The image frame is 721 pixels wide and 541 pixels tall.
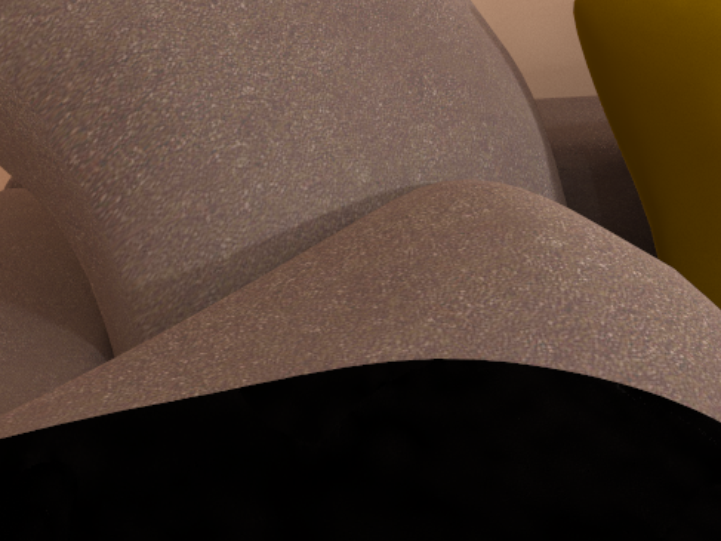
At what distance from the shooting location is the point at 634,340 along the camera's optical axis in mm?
908

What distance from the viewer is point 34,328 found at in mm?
1211

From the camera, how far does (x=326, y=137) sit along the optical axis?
3.92 ft

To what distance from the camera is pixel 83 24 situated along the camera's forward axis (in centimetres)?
116

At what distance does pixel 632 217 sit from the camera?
1.62m

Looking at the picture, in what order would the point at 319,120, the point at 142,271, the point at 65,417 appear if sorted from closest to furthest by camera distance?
1. the point at 65,417
2. the point at 142,271
3. the point at 319,120

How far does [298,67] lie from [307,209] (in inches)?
5.7

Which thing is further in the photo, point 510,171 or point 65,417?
point 510,171

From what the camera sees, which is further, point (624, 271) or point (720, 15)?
point (720, 15)

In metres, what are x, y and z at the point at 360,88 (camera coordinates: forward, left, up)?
(1.25, 0.00, 0.17)

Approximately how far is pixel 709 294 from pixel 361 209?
1.37ft

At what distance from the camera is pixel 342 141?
120 centimetres

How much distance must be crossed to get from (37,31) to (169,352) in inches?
14.4

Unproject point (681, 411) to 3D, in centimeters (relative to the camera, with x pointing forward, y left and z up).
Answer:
(125, -30, -13)

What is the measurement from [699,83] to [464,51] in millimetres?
247

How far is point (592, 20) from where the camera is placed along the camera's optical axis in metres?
1.42

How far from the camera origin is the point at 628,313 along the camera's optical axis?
36.6 inches

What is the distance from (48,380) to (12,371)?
0.13ft

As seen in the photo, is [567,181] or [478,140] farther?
[567,181]

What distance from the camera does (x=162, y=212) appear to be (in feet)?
3.70

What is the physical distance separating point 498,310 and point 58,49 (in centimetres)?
49

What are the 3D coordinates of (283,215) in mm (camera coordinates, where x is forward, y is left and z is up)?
(1152, 68, 48)

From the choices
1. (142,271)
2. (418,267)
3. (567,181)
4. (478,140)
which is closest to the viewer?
(418,267)
